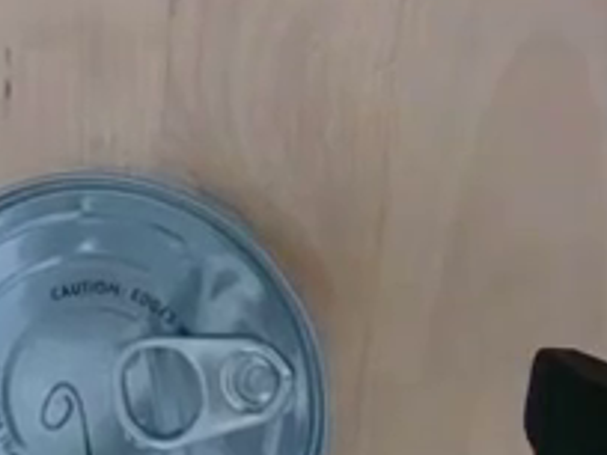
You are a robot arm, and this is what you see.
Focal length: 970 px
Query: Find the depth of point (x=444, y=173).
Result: 0.211 meters.
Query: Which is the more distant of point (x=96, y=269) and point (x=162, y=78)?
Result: Point (x=162, y=78).
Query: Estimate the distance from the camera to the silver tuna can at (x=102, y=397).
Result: 0.170 meters.
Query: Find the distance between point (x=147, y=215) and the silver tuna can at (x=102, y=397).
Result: 0.034 meters.
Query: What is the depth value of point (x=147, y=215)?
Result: 0.167 meters.
